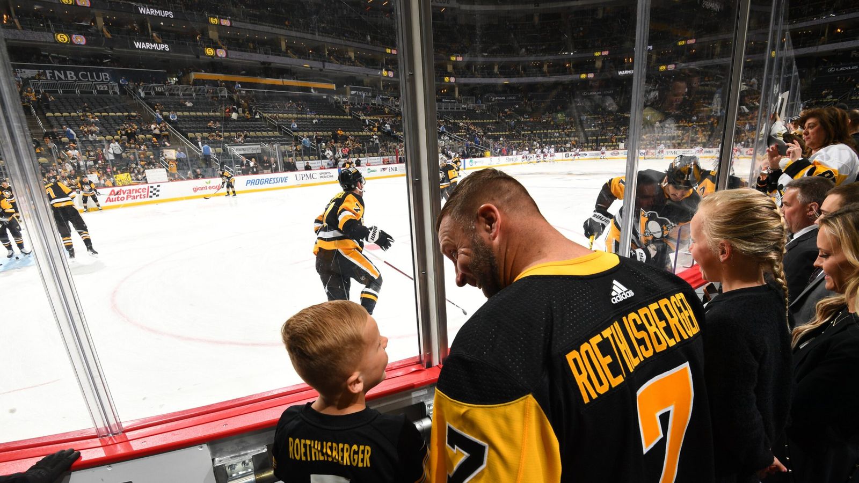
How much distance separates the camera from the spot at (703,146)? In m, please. ~6.688 m
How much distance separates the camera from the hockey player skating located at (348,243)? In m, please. ~4.876 m
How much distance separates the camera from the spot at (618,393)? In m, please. ~1.613 m
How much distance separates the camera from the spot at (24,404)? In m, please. ~3.514 m
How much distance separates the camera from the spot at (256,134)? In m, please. ~3.799 m
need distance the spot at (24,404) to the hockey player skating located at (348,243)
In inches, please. ~113.1 in
